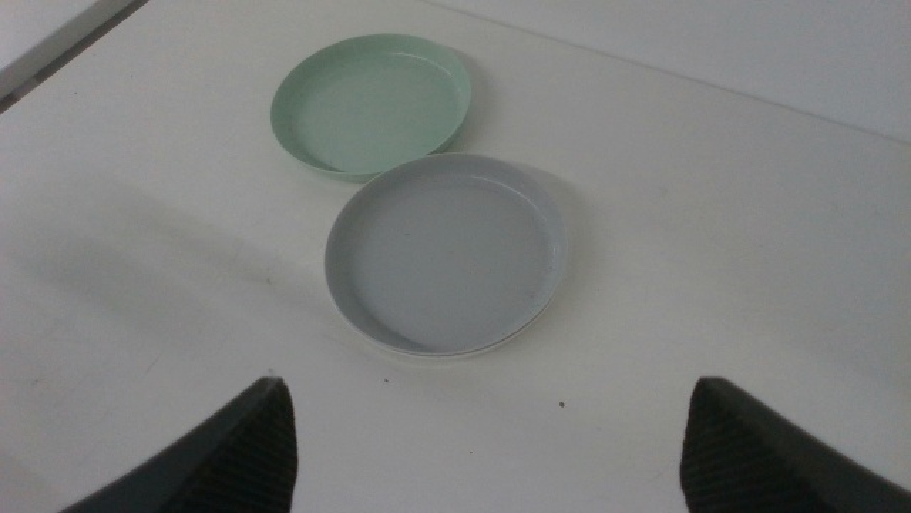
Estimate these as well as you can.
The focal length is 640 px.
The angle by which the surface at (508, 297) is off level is 1°.
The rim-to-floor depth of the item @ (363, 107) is 1.6 centimetres.
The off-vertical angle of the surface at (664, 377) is 90°.
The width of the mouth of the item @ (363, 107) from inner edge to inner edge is 16.5 centimetres.
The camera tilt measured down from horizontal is 56°.
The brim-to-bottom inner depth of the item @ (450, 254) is 1.3 centimetres.
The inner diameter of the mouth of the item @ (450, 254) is 16.8 centimetres.
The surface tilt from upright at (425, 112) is 89°.
